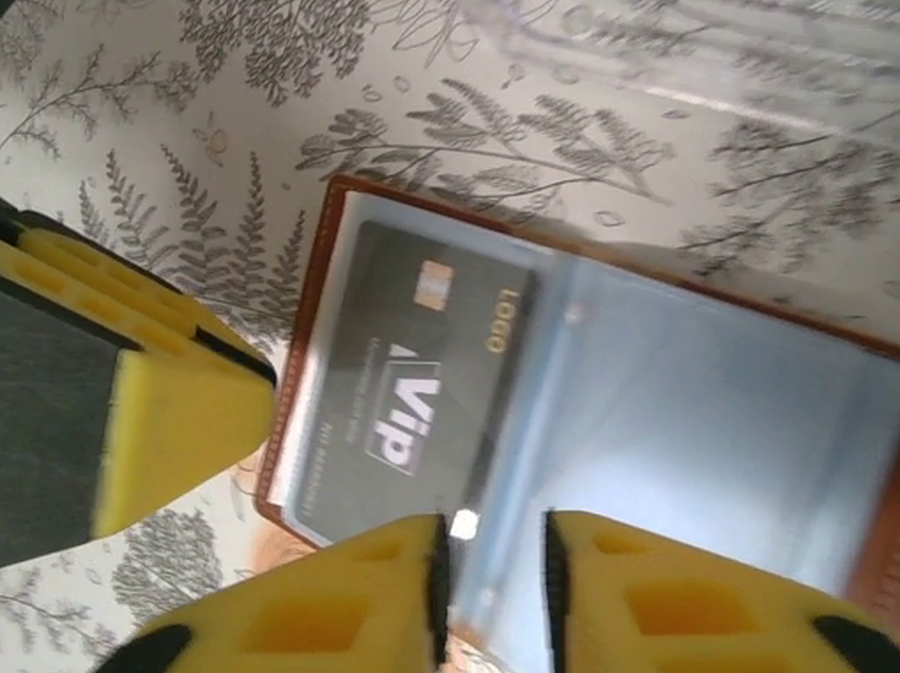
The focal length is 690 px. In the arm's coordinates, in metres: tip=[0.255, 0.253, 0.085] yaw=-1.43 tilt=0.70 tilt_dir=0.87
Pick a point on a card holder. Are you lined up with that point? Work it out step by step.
Card holder: pixel (580, 378)
Going straight down, the gripper lands at: (635, 462)
Offset right in the image: about -0.012 m
Offset up in the image: about 0.018 m
Image right, in the arm's axes = (cos(yaw), sin(yaw)) = (cos(-1.43), sin(-1.43)) = (0.140, -0.990)
Image up, in the arm's axes = (-sin(yaw), cos(yaw)) = (0.990, 0.140)
Move = offset right * image right + offset up * image up = -0.012 * (0.140, -0.990) + 0.018 * (0.990, 0.140) = (0.016, 0.014) m
New position = tip + move = (0.255, 0.253) + (0.016, 0.014) = (0.271, 0.267) m
Length of the move = sqrt(0.016^2 + 0.014^2) = 0.021 m
Lined up (within 0.02 m)? 0.021 >= 0.02, so no
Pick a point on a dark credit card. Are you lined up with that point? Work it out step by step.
Dark credit card: pixel (407, 417)
Going straight down, the gripper lands at: (635, 462)
Offset right in the image: about -0.058 m
Offset up in the image: about 0.007 m
Image right, in the arm's axes = (cos(yaw), sin(yaw)) = (cos(-1.43), sin(-1.43)) = (0.140, -0.990)
Image up, in the arm's axes = (-sin(yaw), cos(yaw)) = (0.990, 0.140)
Move = offset right * image right + offset up * image up = -0.058 * (0.140, -0.990) + 0.007 * (0.990, 0.140) = (-0.001, 0.058) m
New position = tip + move = (0.255, 0.253) + (-0.001, 0.058) = (0.254, 0.311) m
Length of the move = sqrt((-0.001)^2 + 0.058^2) = 0.058 m
Lined up (within 0.02 m)? 0.058 >= 0.02, so no
